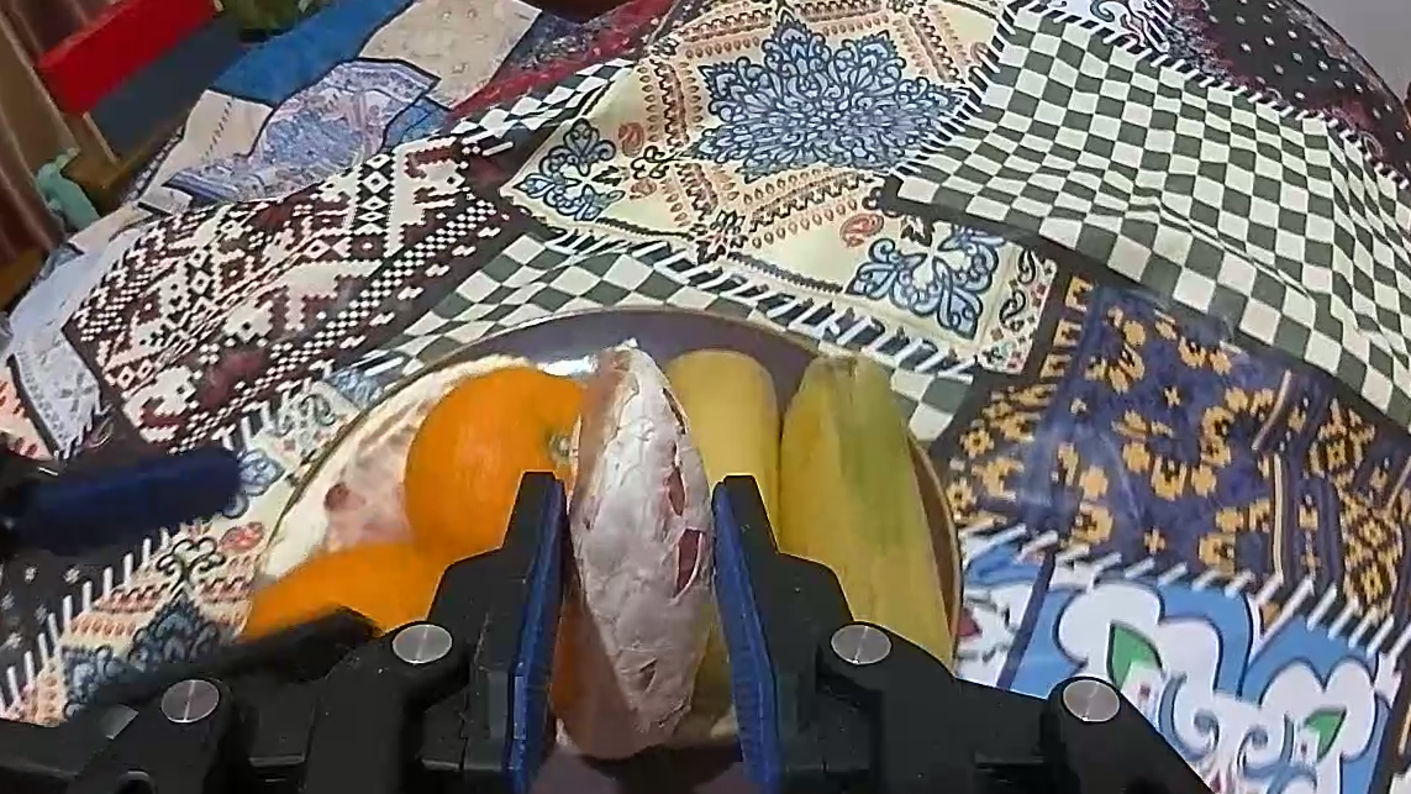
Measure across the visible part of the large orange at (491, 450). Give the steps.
True span ≈ 5.6 cm
Opposite edges: (412, 528), (565, 378)
Apparent span = sqrt((565 - 412)^2 + (528 - 378)^2) = 214 px
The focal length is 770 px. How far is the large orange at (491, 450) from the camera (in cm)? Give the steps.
Depth = focal length * true span / apparent span = 770 * 5.6 / 214 = 20.1 cm
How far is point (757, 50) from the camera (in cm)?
37.6
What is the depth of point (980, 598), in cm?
17.0
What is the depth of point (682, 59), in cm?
37.5
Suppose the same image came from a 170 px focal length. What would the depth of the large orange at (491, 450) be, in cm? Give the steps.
Depth = focal length * true span / apparent span = 170 * 5.6 / 214 = 4.4 cm
